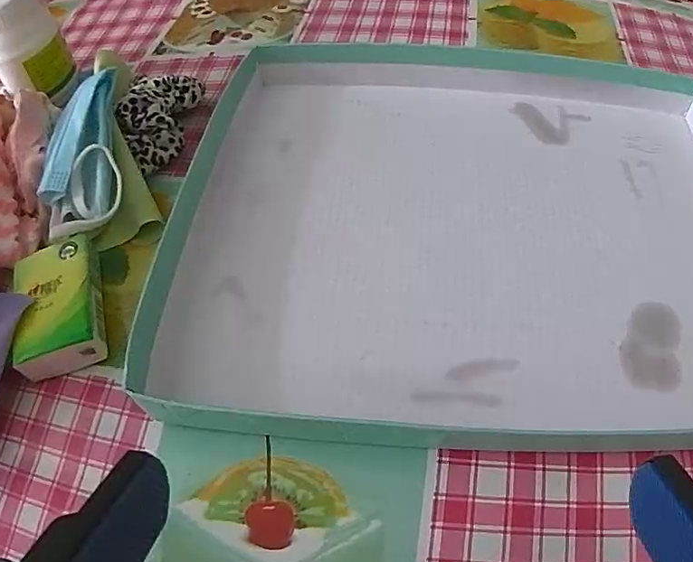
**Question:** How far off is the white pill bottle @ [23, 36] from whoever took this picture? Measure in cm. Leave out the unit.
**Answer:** 31.4

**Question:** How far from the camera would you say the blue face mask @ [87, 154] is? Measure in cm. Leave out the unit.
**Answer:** 26.1

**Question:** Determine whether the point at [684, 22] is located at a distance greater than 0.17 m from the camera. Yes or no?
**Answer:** yes

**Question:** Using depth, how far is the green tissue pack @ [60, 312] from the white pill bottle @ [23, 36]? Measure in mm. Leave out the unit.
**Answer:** 219

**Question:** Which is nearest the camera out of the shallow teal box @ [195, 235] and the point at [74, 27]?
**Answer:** shallow teal box @ [195, 235]

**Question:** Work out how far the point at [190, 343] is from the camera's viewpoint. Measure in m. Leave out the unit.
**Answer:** 0.243

